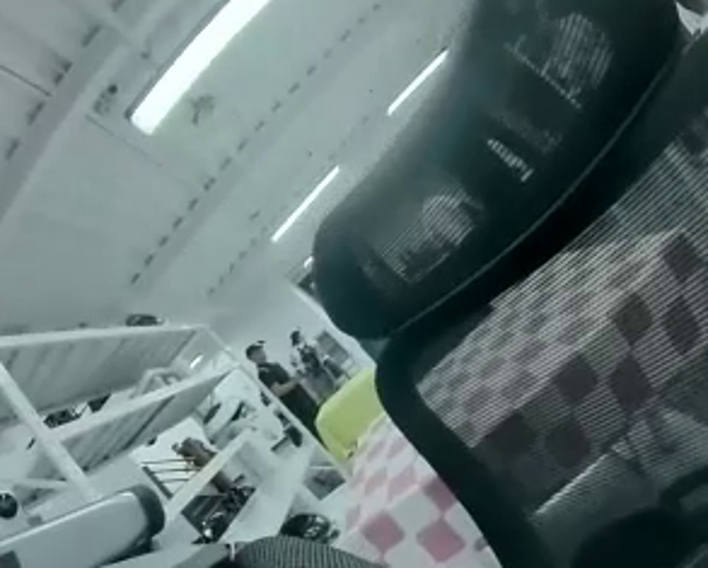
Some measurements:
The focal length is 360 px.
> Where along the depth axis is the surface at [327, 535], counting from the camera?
Its depth is about 1.81m.
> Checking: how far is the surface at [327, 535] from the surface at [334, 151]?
approx 4.84m
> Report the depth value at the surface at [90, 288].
About 2.73m from the camera.
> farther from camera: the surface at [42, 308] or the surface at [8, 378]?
The surface at [42, 308] is farther.
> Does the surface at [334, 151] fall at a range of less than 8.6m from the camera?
yes
